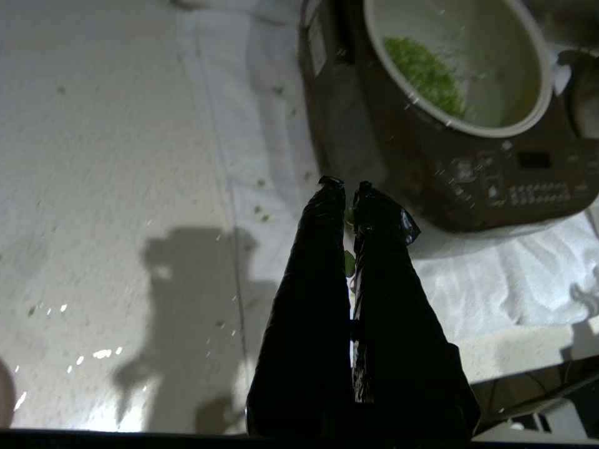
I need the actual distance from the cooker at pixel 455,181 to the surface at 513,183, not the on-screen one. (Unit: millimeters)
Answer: roughly 56 mm
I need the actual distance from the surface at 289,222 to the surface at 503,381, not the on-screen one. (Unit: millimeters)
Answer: roughly 334 mm
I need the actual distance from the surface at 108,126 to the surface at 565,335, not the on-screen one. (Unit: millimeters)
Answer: roughly 645 mm
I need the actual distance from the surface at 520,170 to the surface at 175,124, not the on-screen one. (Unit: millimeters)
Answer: roughly 367 mm
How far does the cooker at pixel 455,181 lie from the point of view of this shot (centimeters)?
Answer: 30.4 cm.
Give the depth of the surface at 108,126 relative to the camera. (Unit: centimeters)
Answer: That's 45.4 cm.
